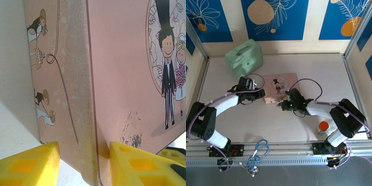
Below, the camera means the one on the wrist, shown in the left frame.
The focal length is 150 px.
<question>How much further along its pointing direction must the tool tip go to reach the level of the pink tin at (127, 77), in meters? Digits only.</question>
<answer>0.027</answer>
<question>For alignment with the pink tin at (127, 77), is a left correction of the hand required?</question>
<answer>no</answer>
